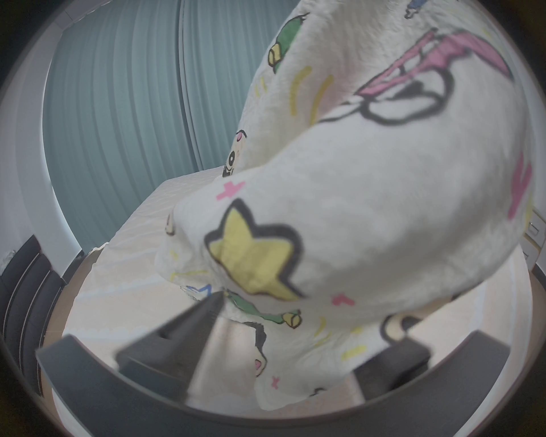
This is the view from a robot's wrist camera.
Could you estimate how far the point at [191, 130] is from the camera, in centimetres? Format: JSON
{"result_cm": 102.8}
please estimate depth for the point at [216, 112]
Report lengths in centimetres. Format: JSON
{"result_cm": 106.4}
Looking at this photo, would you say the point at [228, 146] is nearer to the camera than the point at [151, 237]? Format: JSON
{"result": false}
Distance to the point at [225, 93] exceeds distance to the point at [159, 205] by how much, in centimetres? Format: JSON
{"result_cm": 58.0}
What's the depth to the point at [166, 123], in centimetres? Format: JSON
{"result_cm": 91.0}
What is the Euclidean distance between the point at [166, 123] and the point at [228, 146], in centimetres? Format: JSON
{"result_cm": 58.7}
